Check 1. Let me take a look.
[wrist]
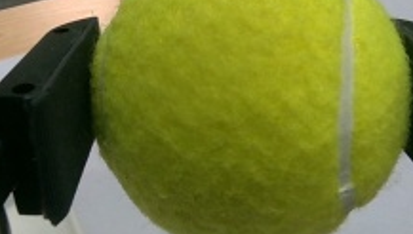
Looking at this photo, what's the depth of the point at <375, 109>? approx. 2.9 inches
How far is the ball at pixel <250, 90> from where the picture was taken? approx. 2.7 inches
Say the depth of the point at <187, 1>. approx. 2.9 inches
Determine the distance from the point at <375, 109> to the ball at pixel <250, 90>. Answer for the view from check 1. approx. 0.9 inches
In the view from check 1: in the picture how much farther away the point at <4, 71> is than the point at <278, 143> approx. 10.8 inches
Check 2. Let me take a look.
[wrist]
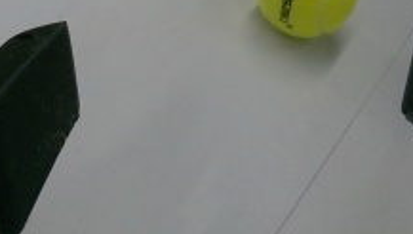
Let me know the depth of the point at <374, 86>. approx. 10.7 inches
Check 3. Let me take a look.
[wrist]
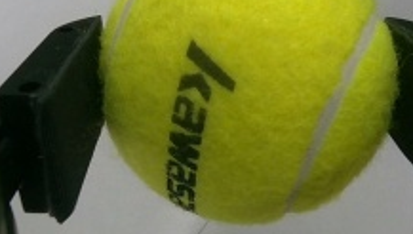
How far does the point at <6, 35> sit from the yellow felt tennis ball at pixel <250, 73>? approx. 9.1 inches
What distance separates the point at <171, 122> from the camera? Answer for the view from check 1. approx. 2.9 inches
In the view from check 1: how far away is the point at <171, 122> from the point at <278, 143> approx. 0.8 inches
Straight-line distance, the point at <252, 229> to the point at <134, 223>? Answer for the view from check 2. approx. 2.2 inches
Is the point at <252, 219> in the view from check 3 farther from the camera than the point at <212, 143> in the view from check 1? yes
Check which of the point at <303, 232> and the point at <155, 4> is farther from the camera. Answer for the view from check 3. the point at <303, 232>
